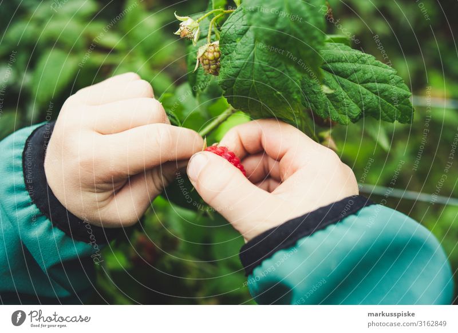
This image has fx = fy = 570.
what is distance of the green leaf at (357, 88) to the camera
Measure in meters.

0.257 m

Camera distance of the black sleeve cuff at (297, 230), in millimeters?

247 mm

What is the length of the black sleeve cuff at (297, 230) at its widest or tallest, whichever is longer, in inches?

2.4 in

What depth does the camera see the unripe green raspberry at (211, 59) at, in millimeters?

253 mm

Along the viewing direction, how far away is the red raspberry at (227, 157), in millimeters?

267 mm

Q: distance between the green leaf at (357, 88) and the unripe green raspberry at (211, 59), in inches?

2.6 in

